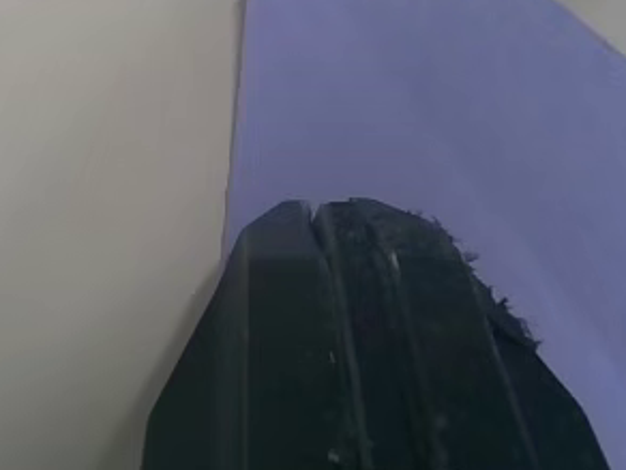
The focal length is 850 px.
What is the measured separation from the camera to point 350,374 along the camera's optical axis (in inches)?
2.47

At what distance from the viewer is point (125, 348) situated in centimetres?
9.5

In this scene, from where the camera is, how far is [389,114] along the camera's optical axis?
0.342ft

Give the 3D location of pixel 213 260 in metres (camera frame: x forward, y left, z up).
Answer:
(0.101, 0.012, -0.003)

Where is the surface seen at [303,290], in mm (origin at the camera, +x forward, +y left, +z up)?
(69, 1, -4)

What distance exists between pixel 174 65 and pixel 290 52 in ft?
0.06

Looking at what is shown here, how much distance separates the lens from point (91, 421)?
0.09 m

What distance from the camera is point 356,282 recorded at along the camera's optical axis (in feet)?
0.23

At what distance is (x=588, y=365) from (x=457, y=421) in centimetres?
3.3

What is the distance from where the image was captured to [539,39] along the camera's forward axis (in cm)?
10.7

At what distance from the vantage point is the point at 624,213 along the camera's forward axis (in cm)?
9.6

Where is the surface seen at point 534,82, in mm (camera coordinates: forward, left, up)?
(104, -27, 19)

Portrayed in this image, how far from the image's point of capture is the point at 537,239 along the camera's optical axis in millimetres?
96

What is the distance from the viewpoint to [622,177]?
3.86 inches
